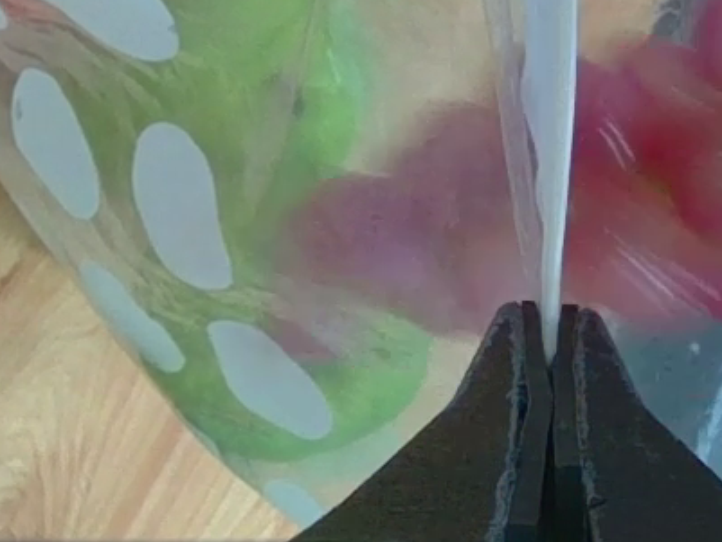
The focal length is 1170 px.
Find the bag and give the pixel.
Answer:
(27, 139)

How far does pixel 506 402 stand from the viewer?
0.359 ft

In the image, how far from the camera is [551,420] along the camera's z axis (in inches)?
4.25

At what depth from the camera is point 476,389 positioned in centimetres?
11.4

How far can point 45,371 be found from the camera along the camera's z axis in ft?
1.152

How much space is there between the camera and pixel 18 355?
34.6 centimetres

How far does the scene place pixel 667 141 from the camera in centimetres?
12.1
